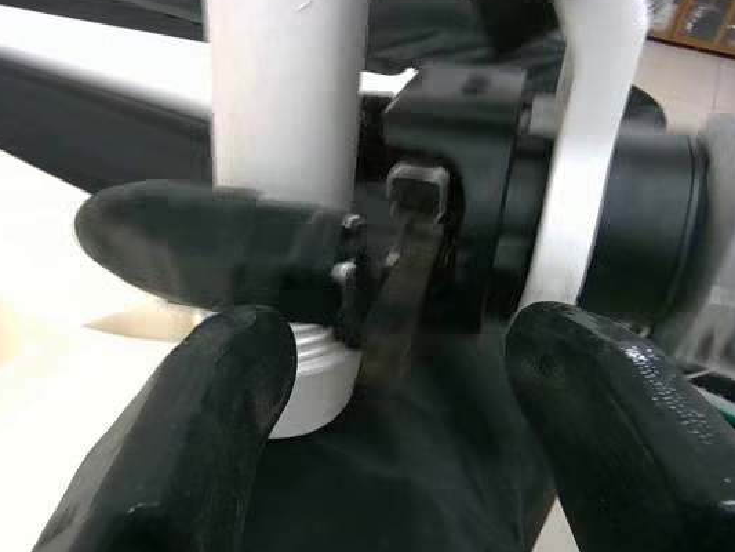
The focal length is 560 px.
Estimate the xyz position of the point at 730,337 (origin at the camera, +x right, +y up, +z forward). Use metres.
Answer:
(0.073, -0.012, 0.114)

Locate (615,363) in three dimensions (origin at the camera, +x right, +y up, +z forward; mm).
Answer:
(31, -11, 70)

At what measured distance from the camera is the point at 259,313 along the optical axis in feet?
0.294

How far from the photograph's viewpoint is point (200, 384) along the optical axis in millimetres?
66

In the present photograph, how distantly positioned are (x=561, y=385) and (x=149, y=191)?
0.093 m

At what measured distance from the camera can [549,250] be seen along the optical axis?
0.364ft

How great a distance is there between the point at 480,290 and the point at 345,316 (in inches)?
1.24

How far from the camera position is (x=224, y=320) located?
84 mm

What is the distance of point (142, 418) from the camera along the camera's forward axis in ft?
0.201

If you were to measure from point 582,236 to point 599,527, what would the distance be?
0.186 feet

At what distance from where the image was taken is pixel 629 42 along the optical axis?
9.9 cm

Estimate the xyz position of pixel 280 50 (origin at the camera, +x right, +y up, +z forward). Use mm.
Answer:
(-18, 47, 117)

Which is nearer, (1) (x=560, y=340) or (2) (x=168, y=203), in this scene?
(1) (x=560, y=340)

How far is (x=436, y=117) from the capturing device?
0.403ft

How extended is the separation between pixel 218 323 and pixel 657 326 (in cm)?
9.5

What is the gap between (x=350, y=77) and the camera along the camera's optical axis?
12.3 cm

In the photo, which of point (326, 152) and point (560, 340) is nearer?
point (560, 340)

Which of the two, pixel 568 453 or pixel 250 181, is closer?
pixel 568 453

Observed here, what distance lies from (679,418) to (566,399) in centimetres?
1.8

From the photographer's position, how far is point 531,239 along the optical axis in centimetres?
11.6
